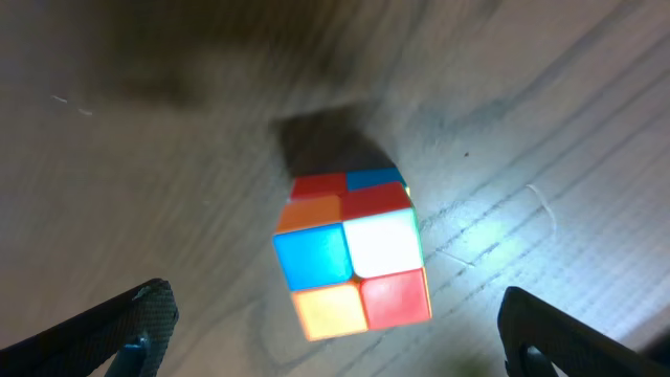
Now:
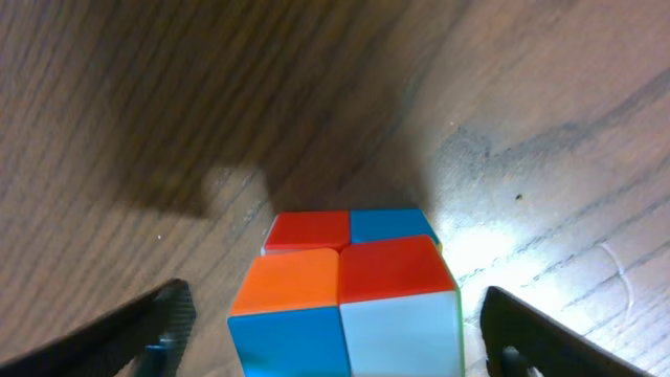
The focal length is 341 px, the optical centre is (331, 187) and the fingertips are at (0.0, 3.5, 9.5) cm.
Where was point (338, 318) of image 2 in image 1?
[342, 230]
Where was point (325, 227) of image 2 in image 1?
[329, 183]
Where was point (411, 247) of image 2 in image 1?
[387, 188]
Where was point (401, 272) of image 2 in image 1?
[380, 201]
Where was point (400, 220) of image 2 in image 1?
[380, 175]
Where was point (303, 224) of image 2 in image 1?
[314, 182]
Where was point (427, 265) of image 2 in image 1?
[396, 196]
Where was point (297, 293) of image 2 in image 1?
[316, 220]
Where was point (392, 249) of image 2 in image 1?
[374, 192]
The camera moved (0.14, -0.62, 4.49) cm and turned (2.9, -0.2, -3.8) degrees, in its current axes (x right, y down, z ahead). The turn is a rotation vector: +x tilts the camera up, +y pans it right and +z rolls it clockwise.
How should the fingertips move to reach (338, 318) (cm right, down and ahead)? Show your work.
In image 1: (342, 230)
Lens distortion: small
Corrected for the turn = (342, 230) rotated by (-2.9, 0.2, 3.8) degrees = (340, 248)
Disparity in y = 248 - 318 = -70 px
Pixels from centre = 248 - 187 = 61 px
Depth = (focal length * move down - pixels from centre * move ahead) / disparity = (341 * (-0.62) - 61 * 4.49) / (-70) = (-211.42 - 273.89) / (-70) = -485.31 / (-70) = 6.9 cm
Right of the camera = (x - centre x) * depth / focal length = (338 - 331) * 6.9 / 341 = 0.1 cm
Down from the camera = (y - centre y) * depth / focal length = (318 - 187) * 6.9 / 341 = 2.7 cm
From the fingertips = (right, down, depth) - fingertips = (0.1, 2.7, 6.9) - (0.0, 3.5, 9.5) = (0.1, -0.8, -2.6) cm
Is that point where the fingertips would close? maybe
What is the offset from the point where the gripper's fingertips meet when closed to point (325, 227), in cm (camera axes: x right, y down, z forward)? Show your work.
In image 1: (329, 183)
Lens distortion: small
Corrected for the turn = (329, 183) rotated by (-2.9, 0.2, 3.8) degrees = (330, 200)
Disparity in y = 200 - 227 = -27 px
Pixels from centre = 200 - 187 = 13 px
Depth = (focal length * move down - pixels from centre * move ahead) / disparity = (341 * (-0.62) - 13 * 4.49) / (-27) = (-211.42 - 58.37) / (-27) = -269.79 / (-27) = 10.0 cm
Right of the camera = (x - centre x) * depth / focal length = (325 - 331) * 10.0 / 341 = -0.2 cm
Down from the camera = (y - centre y) * depth / focal length = (227 - 187) * 10.0 / 341 = 1.2 cm
From the fingertips = (right, down, depth) - fingertips = (-0.2, 1.2, 10.0) - (0.0, 3.5, 9.5) = (-0.2, -2.3, 0.5) cm
Is that point where the fingertips would close? no
